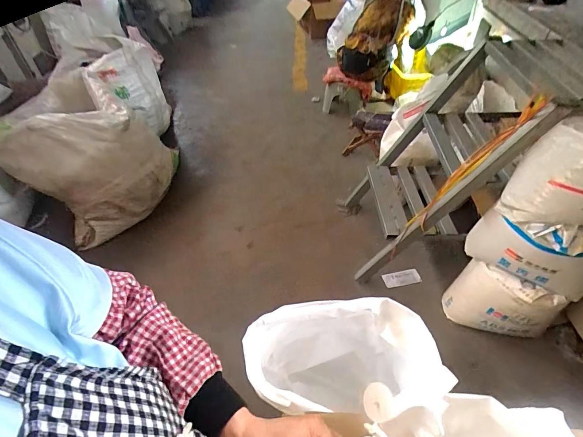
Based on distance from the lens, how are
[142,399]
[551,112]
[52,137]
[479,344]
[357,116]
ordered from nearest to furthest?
[142,399], [551,112], [52,137], [479,344], [357,116]

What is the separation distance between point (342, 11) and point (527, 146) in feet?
2.71

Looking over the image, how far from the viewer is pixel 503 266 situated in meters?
1.18

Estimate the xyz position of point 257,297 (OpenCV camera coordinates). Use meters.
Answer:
(-0.192, 0.446, 1.843)

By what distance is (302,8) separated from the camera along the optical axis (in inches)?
48.45

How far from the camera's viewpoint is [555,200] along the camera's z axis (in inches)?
36.29

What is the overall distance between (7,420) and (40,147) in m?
1.27

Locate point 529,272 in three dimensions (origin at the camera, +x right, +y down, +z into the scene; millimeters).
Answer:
(794, 184, 1139)

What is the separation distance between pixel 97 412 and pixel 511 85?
1485 millimetres

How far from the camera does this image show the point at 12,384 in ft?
0.59

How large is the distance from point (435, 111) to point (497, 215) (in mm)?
438

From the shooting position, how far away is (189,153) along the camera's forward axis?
1726mm

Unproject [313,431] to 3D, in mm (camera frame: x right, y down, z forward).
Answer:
(21, 211, 322)

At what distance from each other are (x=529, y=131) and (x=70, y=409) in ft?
3.52

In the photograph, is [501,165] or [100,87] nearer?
[501,165]

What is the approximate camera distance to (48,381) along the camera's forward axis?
20.0 centimetres

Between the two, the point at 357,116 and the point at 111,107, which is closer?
the point at 111,107

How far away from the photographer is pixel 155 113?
4.720ft

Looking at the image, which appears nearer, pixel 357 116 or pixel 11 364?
pixel 11 364

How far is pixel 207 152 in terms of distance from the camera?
6.876 feet

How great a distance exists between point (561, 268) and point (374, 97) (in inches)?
47.49

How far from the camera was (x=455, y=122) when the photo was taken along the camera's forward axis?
1312 millimetres

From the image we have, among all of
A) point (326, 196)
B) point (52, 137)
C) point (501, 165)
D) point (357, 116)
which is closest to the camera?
point (501, 165)
